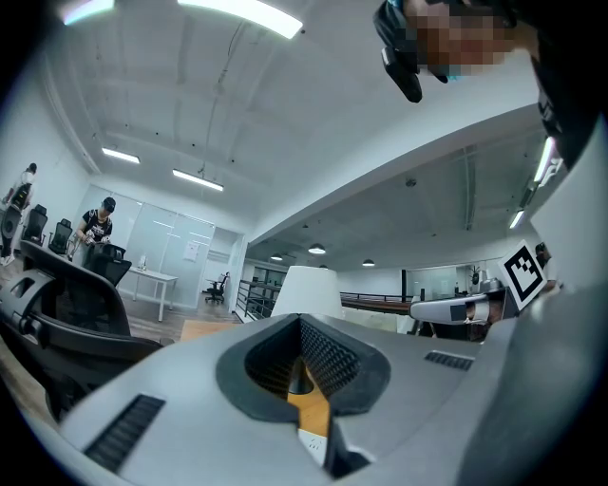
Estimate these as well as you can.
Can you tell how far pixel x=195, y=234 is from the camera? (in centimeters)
336.4 cm
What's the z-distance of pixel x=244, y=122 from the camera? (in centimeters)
213.2 cm
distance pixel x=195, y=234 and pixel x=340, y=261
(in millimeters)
5664 mm
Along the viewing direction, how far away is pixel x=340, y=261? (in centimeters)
641.6 cm
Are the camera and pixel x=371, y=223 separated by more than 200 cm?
yes
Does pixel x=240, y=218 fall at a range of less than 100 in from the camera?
no
